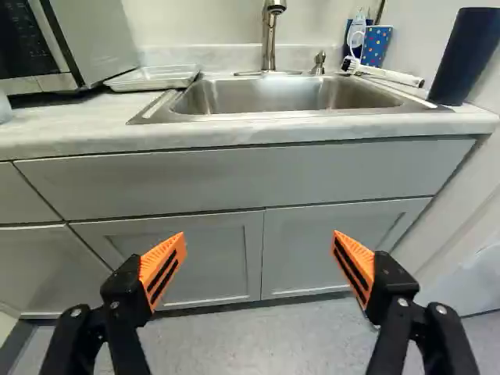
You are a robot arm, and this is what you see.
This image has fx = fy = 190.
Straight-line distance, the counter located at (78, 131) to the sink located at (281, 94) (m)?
~0.624 m
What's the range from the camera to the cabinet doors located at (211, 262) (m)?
~0.585 m
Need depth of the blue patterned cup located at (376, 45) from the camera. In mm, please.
~618 mm
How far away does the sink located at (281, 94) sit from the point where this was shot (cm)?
~70.8 cm
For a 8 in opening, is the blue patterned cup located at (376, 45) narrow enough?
yes
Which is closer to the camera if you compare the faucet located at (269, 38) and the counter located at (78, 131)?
the counter
